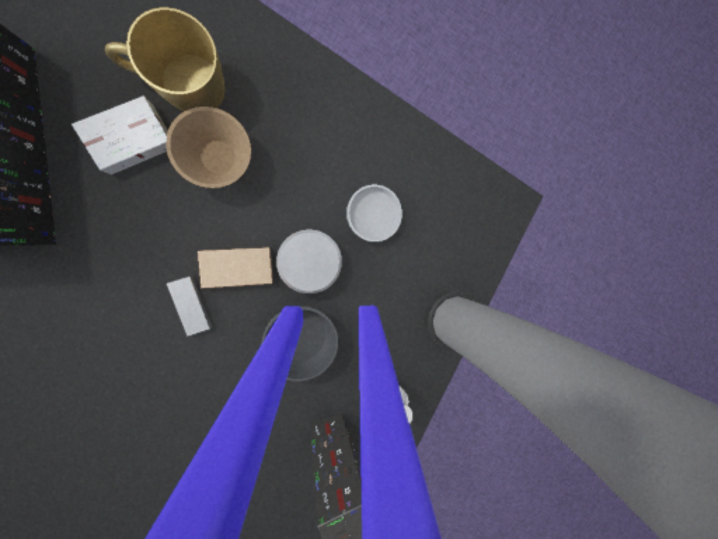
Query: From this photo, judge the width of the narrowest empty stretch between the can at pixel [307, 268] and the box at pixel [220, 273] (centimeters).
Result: 0.9
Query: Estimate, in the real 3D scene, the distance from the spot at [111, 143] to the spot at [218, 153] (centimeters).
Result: 11.2
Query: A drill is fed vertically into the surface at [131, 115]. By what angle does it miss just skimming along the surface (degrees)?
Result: 90
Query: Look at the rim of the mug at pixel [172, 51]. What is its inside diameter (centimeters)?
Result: 8.0
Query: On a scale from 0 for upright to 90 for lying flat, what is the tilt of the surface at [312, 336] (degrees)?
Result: 90
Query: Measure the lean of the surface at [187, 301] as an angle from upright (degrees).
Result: 90
